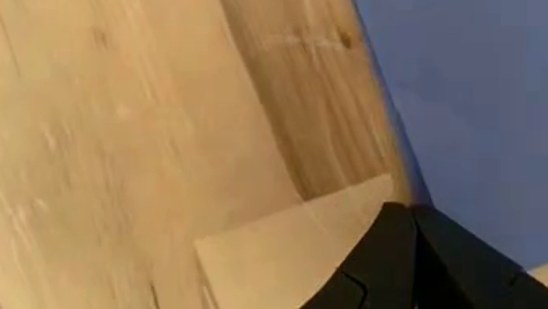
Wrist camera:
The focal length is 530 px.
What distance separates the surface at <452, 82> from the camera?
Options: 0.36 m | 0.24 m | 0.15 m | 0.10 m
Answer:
0.10 m
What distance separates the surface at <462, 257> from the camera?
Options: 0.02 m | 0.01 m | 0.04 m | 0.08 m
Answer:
0.08 m
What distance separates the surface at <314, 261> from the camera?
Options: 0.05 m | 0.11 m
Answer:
0.11 m
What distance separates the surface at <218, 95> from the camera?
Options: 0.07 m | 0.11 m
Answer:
0.11 m
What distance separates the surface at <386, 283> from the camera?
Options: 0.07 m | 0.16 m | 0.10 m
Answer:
0.07 m
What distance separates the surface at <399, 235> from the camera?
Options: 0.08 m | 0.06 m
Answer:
0.08 m
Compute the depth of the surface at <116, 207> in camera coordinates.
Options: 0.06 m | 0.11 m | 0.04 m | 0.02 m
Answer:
0.11 m
